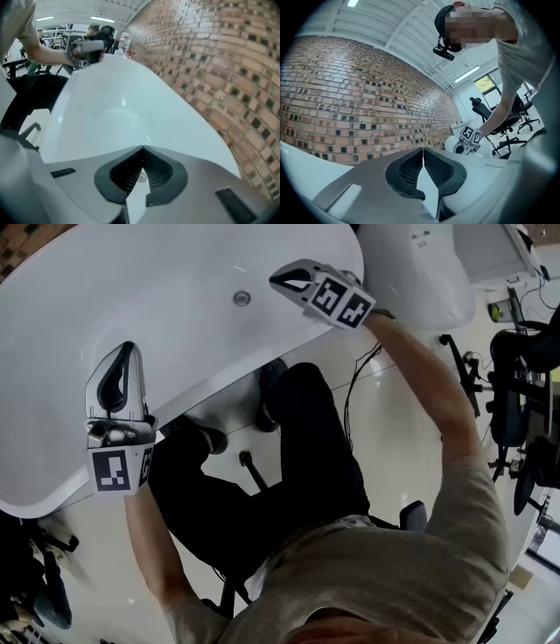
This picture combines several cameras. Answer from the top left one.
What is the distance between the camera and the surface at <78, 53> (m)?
About 0.169m.
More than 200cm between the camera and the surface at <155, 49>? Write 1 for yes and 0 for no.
0
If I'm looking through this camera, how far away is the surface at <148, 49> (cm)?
About 95.0cm.
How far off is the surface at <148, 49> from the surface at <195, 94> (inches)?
About 39.4in.
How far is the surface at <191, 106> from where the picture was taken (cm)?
About 47.8cm.
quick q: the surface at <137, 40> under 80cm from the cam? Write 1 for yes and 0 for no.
0
